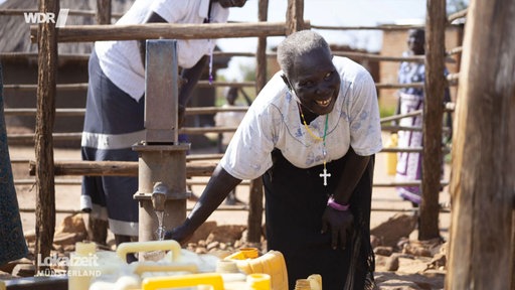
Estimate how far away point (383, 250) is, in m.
10.81
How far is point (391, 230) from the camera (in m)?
11.83
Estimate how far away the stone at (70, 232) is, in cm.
1168.3
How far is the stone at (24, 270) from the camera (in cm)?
841.1
